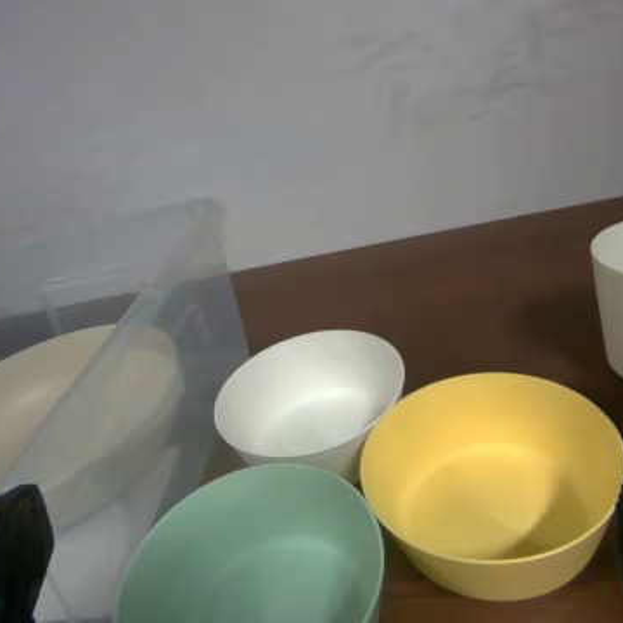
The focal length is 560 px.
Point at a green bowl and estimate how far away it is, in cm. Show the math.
Position in the image: (260, 554)
Edges: (142, 543), (381, 543)
Apparent size = 381 − 142 = 239 px
Real size ≈ 11.4 cm
Depth = focal length × real size / apparent size = 560 × 11.4 / 239 = 26.7 cm
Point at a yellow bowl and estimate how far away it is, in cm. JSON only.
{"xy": [494, 456], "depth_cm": 31.7}
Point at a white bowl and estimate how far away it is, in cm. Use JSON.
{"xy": [301, 400], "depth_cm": 40.2}
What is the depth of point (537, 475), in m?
0.301
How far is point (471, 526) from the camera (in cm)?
28.5
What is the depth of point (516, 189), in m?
0.579
